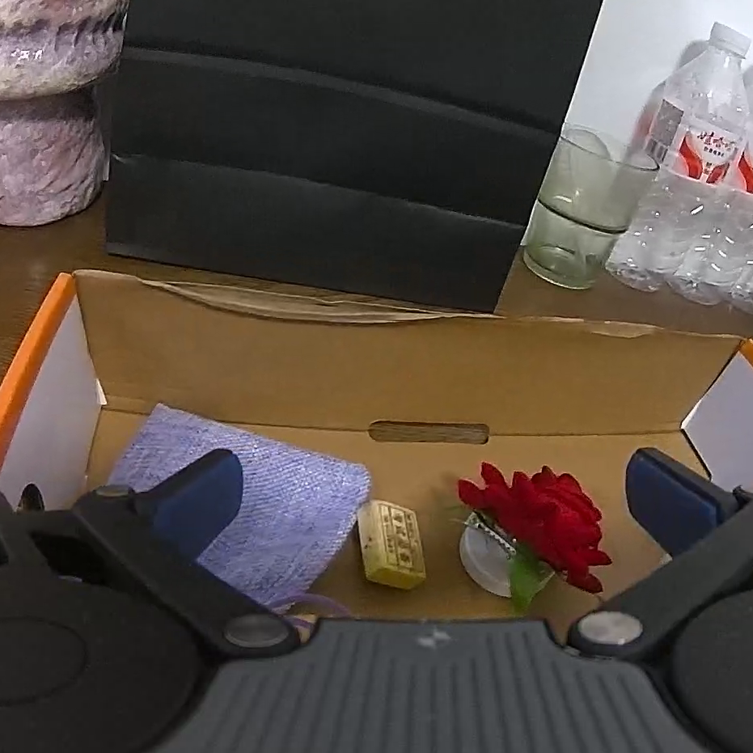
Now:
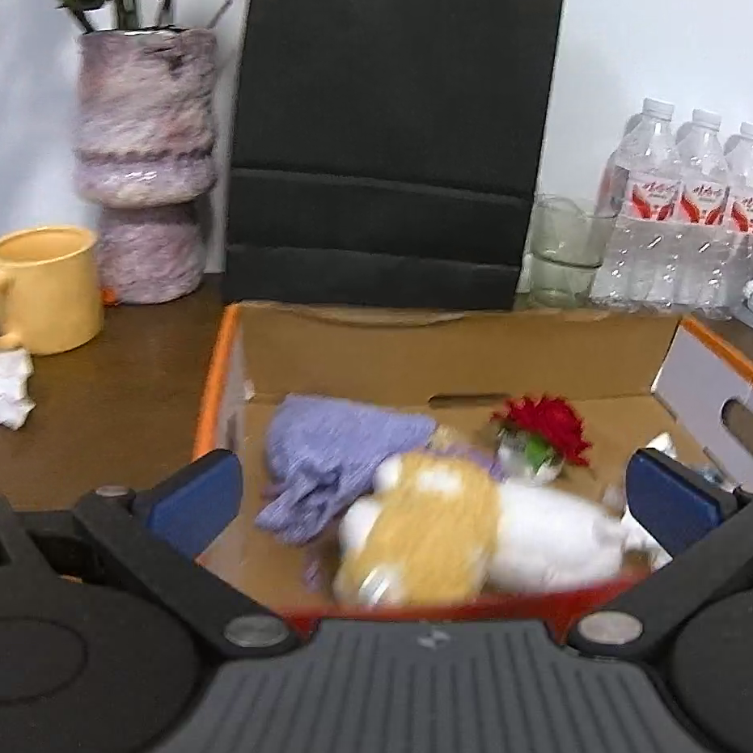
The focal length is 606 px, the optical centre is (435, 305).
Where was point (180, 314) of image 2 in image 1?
[59, 242]
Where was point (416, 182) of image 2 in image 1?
[393, 87]
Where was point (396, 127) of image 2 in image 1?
[373, 3]
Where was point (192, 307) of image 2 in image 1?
[76, 233]
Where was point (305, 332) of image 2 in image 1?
[182, 319]
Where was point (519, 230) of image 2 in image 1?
[534, 175]
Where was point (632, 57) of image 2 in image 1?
out of view
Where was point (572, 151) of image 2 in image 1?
[609, 74]
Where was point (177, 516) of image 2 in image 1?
on the gripper
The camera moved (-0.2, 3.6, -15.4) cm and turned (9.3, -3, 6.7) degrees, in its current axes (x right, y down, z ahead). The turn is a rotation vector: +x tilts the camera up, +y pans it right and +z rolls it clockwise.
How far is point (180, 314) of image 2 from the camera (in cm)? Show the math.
In image 1: (59, 242)
Lens distortion: too large to triangulate
Depth by eye ≈ 49.4 cm
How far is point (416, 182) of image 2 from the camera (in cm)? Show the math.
In image 1: (393, 87)
Lens distortion: too large to triangulate
Depth by eye ≈ 48.5 cm
